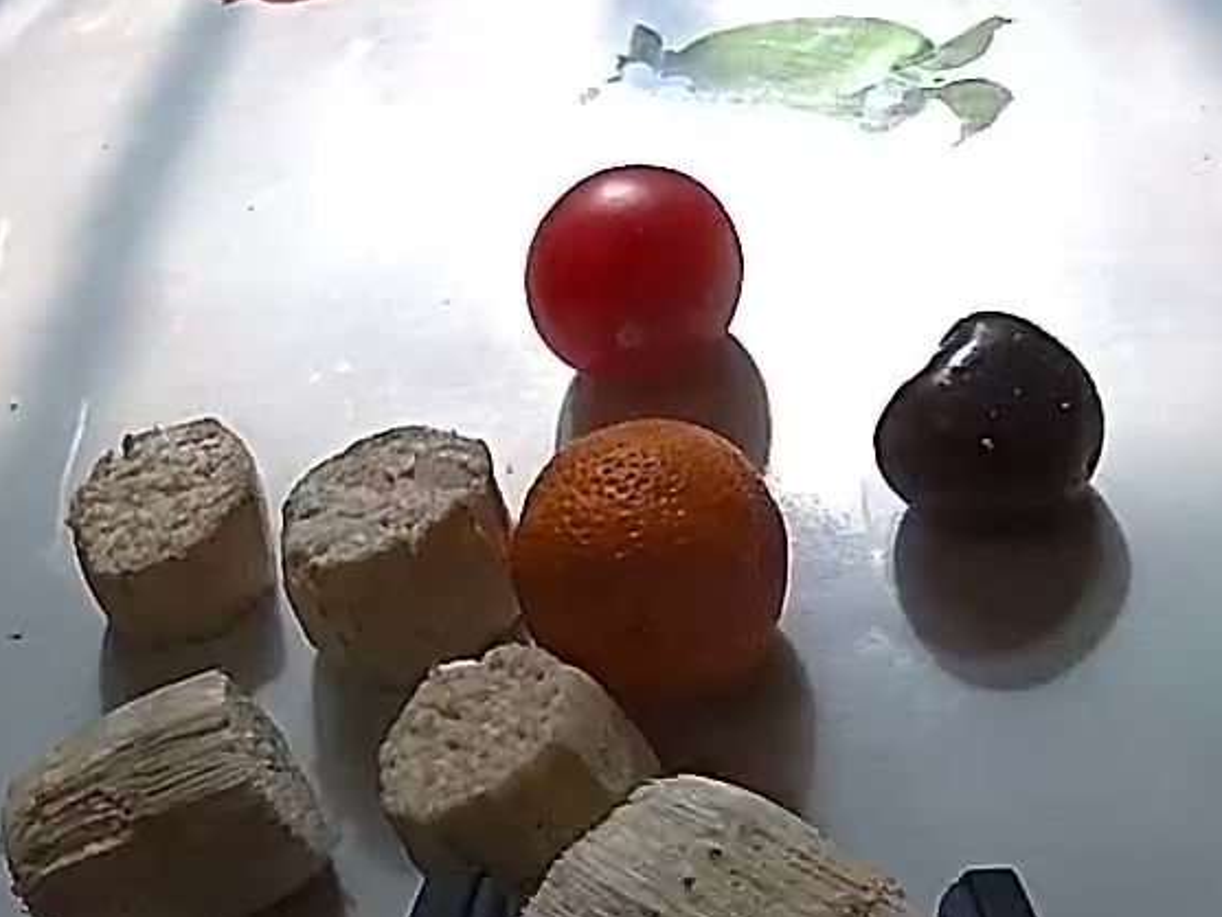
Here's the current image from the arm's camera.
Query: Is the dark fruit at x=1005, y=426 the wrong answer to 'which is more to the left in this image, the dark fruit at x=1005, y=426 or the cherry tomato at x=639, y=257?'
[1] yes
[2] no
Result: 1
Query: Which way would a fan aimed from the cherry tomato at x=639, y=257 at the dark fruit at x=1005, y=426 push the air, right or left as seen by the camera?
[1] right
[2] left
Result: 1
